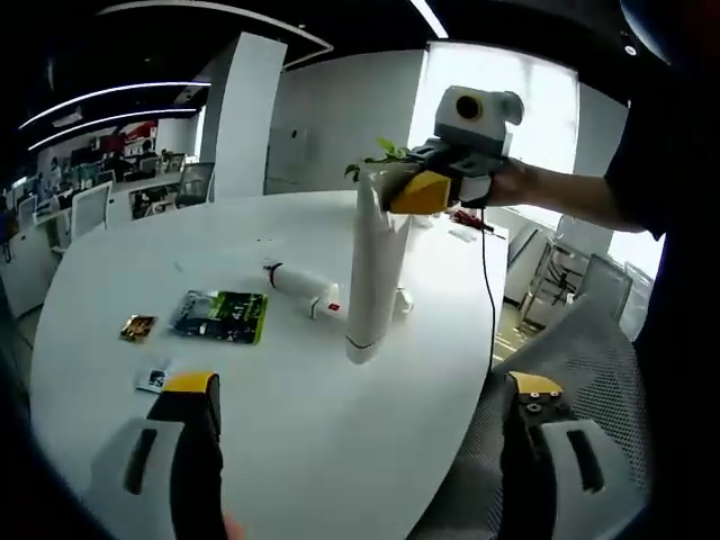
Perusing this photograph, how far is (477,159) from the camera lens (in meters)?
0.182

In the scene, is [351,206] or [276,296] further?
[351,206]

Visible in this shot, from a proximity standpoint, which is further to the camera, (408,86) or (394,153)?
(408,86)

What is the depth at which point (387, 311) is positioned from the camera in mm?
209

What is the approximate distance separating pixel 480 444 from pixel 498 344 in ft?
5.588

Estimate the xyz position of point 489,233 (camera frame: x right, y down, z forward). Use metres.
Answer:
(0.754, -0.221, 1.275)

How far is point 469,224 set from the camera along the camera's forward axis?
52.78 inches

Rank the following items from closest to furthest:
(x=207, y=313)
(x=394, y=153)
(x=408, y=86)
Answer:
(x=207, y=313)
(x=394, y=153)
(x=408, y=86)

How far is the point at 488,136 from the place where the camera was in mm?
171

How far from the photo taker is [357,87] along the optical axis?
2.365 m

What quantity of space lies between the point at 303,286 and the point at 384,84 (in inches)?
113.98

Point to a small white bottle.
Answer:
(302,281)

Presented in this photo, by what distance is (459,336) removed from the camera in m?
0.382

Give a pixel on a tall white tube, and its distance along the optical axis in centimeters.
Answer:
(371, 276), 16.9 centimeters

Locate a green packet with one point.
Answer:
[219, 316]

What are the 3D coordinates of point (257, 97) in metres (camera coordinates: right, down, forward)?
(-1.311, -2.108, 2.098)

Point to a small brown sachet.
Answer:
[140, 326]

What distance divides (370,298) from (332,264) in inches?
14.73

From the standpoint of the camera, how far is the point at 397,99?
7.190 feet

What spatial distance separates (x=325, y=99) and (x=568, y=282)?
141.59 inches

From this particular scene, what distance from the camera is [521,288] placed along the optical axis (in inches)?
81.78

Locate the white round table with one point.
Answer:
(315, 428)
